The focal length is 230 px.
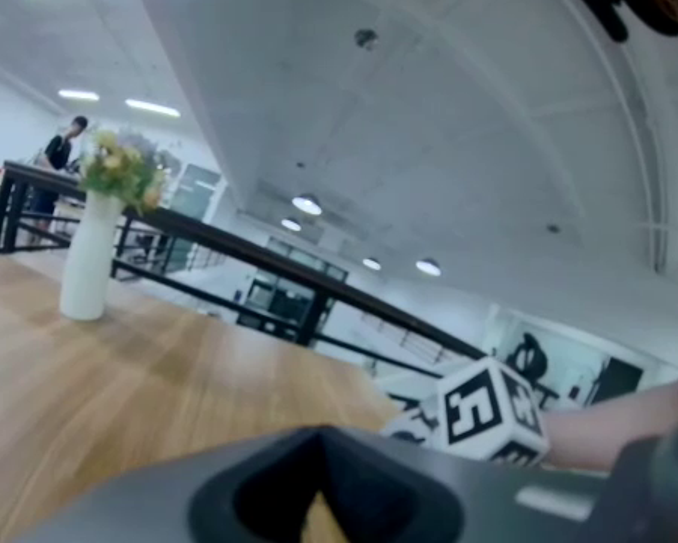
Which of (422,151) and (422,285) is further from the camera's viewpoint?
(422,285)

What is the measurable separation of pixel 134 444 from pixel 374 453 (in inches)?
10.32

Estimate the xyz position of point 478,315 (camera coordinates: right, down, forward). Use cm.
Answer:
(355.0, 101.6, 528.2)

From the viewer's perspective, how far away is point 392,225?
545.5 cm

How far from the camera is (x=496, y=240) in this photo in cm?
422.6

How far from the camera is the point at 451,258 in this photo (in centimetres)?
558.5

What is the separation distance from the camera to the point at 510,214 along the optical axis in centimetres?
349.2

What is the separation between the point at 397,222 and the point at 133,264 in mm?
5182

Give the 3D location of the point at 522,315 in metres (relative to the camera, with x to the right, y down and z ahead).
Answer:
(4.467, 0.902, 4.723)

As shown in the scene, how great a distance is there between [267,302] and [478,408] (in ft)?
23.245

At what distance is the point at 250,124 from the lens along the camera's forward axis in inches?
117.60

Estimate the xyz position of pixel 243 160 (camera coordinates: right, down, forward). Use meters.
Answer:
(-1.683, -2.074, 3.836)

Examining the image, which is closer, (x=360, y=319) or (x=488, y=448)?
(x=488, y=448)

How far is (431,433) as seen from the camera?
0.574 ft

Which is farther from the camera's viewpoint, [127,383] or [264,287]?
[264,287]

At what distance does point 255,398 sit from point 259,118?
3800 millimetres

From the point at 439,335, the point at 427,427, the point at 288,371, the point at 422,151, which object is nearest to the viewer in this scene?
the point at 427,427

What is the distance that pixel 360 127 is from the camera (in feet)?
10.642

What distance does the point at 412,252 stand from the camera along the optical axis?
6.085 metres

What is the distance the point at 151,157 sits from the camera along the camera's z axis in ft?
1.056

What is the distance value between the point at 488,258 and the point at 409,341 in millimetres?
3060

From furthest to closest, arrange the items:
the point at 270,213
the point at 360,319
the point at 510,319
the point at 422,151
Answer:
the point at 360,319 → the point at 270,213 → the point at 510,319 → the point at 422,151

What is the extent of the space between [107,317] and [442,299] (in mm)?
6587
